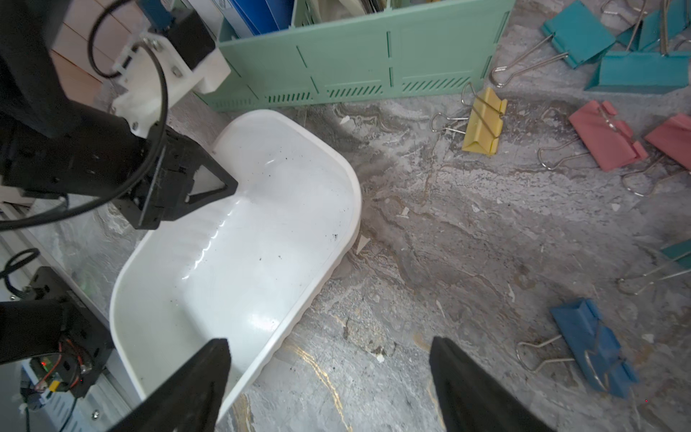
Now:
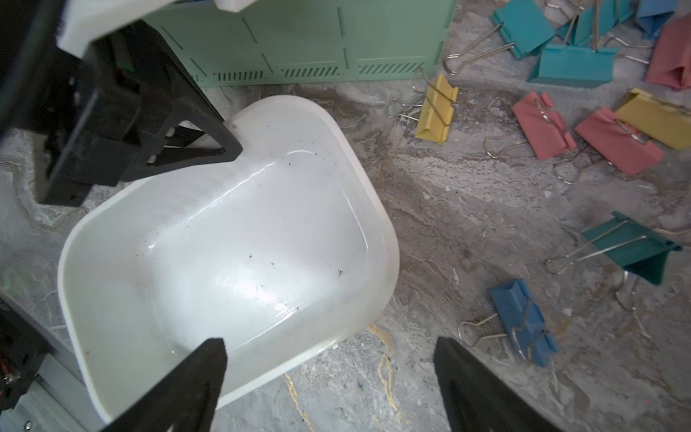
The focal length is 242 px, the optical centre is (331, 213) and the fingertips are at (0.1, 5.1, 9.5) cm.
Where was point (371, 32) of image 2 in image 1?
[418, 51]
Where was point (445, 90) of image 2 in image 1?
[493, 103]
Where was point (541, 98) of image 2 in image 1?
[603, 106]
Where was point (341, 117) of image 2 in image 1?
[384, 133]
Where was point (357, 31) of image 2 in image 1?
[405, 52]
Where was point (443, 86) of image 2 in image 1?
[491, 99]
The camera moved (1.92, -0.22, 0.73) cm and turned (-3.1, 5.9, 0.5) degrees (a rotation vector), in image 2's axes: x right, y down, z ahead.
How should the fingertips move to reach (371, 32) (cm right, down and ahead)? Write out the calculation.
In image 1: (418, 51)
Lens distortion: small
With the camera's turn undone = (418, 51) rotated by (3.1, -5.9, -0.5) degrees = (392, 36)
Parallax in x = 392 - 371 = 21 px
Pixels from centre = 392 - 331 = 61 px
Depth = (focal length * move right - pixels from centre * move ahead) / parallax = (242 * 1.92 - 61 * 0.73) / 21 = (464.64 - 44.53) / 21 = 420.11 / 21 = 20.0 cm
Right of the camera ~ 3.3 cm
Down from the camera ~ -14.0 cm
Offset = (right, down, depth) - fingertips = (3.3, -14.0, 20.0) - (0.1, 5.1, 9.5) = (3.2, -19.1, 10.5) cm
Between the fingers? no
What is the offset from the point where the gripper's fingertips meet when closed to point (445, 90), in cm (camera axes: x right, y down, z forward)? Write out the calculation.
In image 1: (493, 103)
Lens distortion: small
With the camera's turn undone = (493, 103) rotated by (3.1, -5.9, -0.5) degrees = (462, 93)
Parallax in x = 462 - 445 = 17 px
Pixels from centre = 462 - 331 = 131 px
Depth = (focal length * move right - pixels from centre * move ahead) / parallax = (242 * 1.92 - 131 * 0.73) / 17 = (464.64 - 95.63) / 17 = 369.01 / 17 = 21.7 cm
Right of the camera ~ 10.2 cm
Down from the camera ~ -10.3 cm
Offset = (right, down, depth) - fingertips = (10.2, -10.3, 21.7) - (0.1, 5.1, 9.5) = (10.1, -15.4, 12.2) cm
Between the fingers? no
